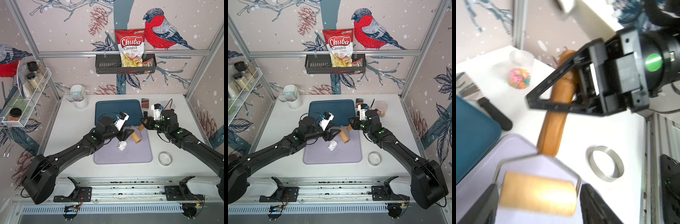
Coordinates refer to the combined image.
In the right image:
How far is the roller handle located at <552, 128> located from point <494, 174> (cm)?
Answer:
around 20.6 centimeters
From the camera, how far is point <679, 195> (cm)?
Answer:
around 38.5 centimeters
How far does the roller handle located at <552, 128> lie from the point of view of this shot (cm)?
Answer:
around 15.3 centimeters
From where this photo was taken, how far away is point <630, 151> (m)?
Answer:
around 0.458 meters
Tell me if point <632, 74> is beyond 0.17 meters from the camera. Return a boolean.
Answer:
false
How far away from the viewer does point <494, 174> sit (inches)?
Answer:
around 10.3 inches
